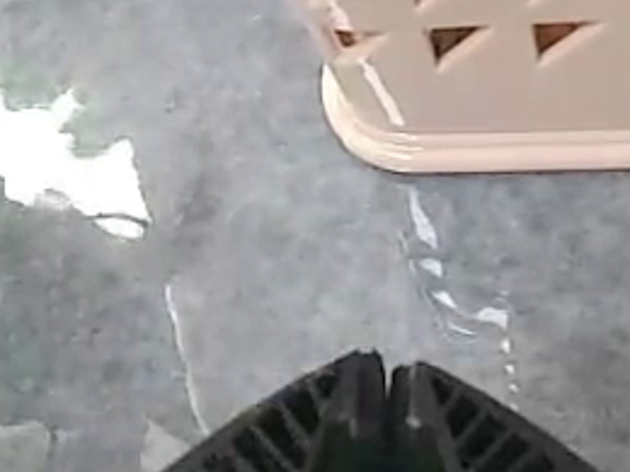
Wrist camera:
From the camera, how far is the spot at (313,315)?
186 millimeters
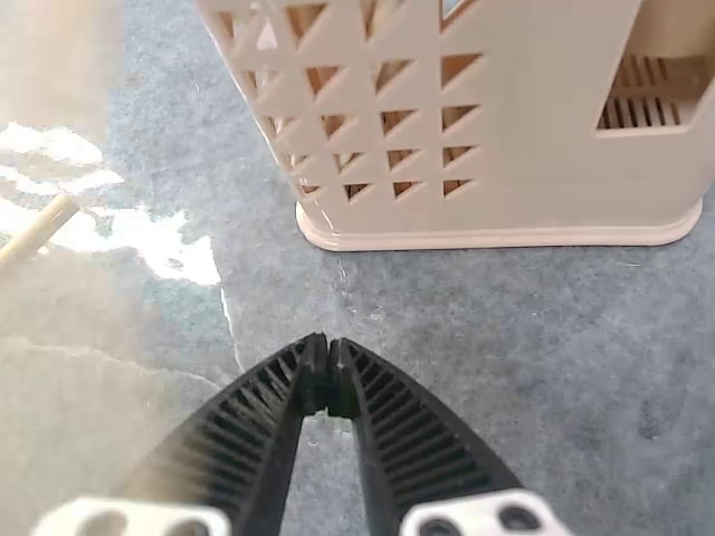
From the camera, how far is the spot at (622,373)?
158 millimeters
